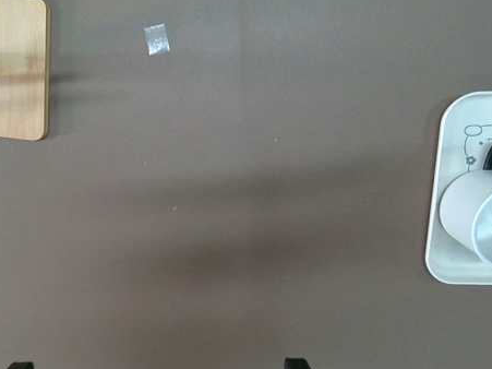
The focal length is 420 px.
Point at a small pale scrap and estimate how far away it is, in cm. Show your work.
Position in the image: (157, 40)
Edges: (154, 26), (160, 53)
Apparent size = sqrt((160 - 154)^2 + (53 - 26)^2) = 28 px
True size: about 2.9 cm
Distance from the camera = focal length * true size / apparent size = 420 * 2.9 / 28 = 43.5 cm
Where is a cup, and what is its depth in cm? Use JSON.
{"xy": [472, 197], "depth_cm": 42.3}
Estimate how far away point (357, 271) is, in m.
0.51
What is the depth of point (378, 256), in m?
0.51
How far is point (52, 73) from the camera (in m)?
0.49
